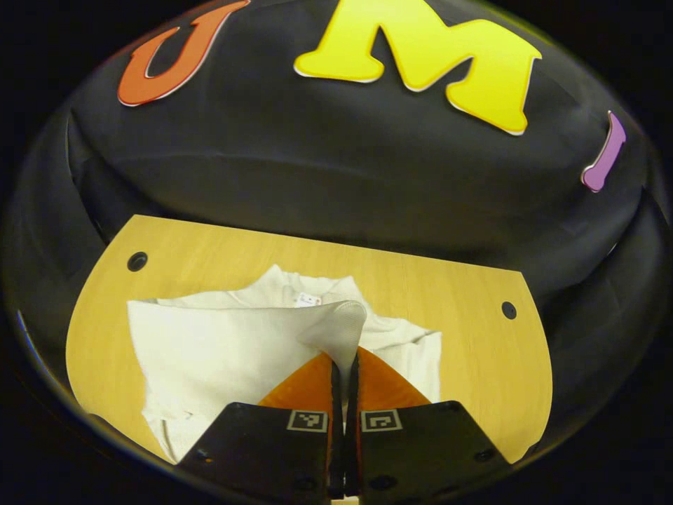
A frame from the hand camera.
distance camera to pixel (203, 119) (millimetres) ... 256
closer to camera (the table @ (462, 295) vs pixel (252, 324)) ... pixel (252, 324)
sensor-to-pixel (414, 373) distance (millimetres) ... 261
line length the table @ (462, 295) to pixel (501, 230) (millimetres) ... 177
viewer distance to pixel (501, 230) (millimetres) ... 368
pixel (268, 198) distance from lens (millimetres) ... 379
